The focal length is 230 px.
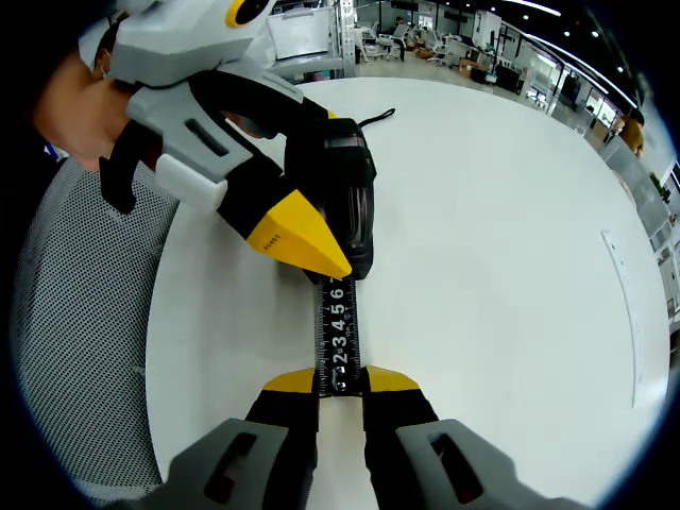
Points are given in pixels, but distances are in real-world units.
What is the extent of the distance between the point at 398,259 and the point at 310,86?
40.5cm

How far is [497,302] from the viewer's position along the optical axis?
0.137 meters

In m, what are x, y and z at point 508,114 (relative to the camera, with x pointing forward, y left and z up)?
(0.302, -0.353, 0.319)

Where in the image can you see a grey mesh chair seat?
(74, 320)

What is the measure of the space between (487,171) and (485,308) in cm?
16.4

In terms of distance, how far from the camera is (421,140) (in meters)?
0.226

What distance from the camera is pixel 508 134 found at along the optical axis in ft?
0.828

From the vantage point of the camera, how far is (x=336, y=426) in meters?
0.108

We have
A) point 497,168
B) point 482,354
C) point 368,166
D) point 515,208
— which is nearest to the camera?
point 368,166

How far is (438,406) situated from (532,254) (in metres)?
0.156

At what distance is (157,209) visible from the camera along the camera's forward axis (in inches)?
7.62

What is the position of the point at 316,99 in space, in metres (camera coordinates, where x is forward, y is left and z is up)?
(0.301, 0.046, 0.273)

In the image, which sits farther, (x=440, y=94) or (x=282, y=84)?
(x=440, y=94)

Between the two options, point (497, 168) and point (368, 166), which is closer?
point (368, 166)

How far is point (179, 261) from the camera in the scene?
0.169 m

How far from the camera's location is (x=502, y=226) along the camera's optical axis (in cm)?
16.7

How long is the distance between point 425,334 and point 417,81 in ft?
1.658

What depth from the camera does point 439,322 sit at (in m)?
0.134
